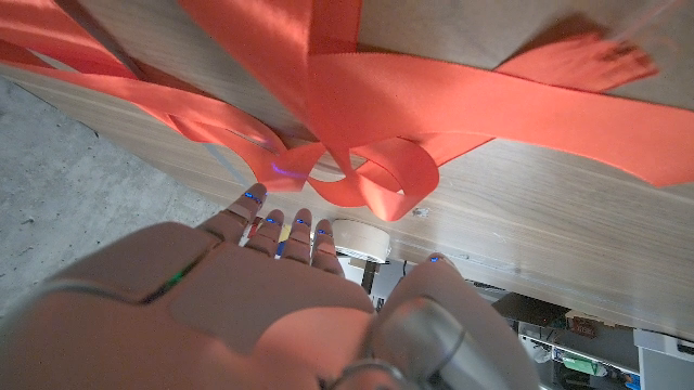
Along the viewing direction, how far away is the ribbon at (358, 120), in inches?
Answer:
~5.7 in
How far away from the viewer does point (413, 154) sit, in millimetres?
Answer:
~163 mm
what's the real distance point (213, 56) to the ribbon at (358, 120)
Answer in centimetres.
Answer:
~9.4 cm
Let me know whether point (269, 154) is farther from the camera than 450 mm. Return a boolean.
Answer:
false
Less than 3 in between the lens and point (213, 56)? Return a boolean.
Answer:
false
